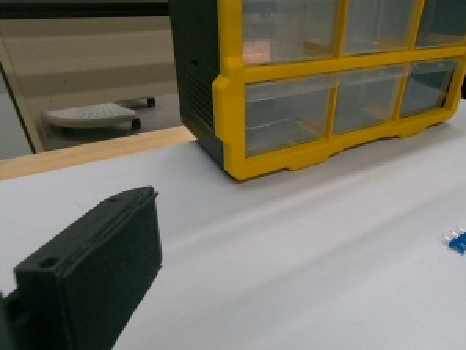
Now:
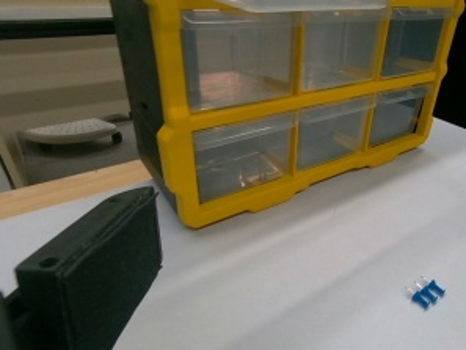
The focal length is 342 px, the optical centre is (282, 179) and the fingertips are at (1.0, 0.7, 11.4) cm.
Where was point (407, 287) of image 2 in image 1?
[444, 234]
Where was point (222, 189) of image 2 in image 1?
[263, 146]
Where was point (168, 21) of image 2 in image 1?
out of view
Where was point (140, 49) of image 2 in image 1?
[198, 4]
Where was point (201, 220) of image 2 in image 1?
[245, 173]
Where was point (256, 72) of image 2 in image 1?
[296, 39]
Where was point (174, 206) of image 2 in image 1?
[220, 159]
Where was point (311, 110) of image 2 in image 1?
[350, 73]
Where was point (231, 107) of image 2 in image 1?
[279, 63]
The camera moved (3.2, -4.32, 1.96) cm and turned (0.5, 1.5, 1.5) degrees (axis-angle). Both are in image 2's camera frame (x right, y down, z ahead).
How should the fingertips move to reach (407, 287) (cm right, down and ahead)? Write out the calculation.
Same point in image 1: (444, 234)
Lens distortion: small
With the camera's turn undone = (444, 234) rotated by (-0.5, -1.5, -1.5) degrees = (435, 232)
Disparity in y = 232 - 287 = -55 px
Pixels from centre = 232 - 179 = 53 px
Depth = (focal length * move down - pixels from centre * move ahead) / disparity = (342 * (-4.32) - 53 * 1.96) / (-55) = (-1477.44 - 103.88) / (-55) = -1581.32 / (-55) = 28.8 cm
Right of the camera = (x - centre x) * depth / focal length = (407 - 282) * 28.8 / 342 = 10.5 cm
Down from the camera = (y - centre y) * depth / focal length = (287 - 179) * 28.8 / 342 = 9.1 cm
From the fingertips = (right, down, depth) - fingertips = (10.5, 9.1, 28.8) - (1.0, 0.7, 11.4) = (9.5, 8.4, 17.4) cm
Between the fingers? no
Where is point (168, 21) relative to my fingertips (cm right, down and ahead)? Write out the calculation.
Same point in image 1: out of view, so can't triangulate
Depth ~ 23.7 cm
Right of the camera ~ -8.0 cm
Down from the camera ~ -11.1 cm
From the fingertips = (right, down, depth) - fingertips = (-8.0, -11.1, 23.7) - (1.0, 0.7, 11.4) = (-9.0, -11.8, 12.3) cm
Between the fingers? no
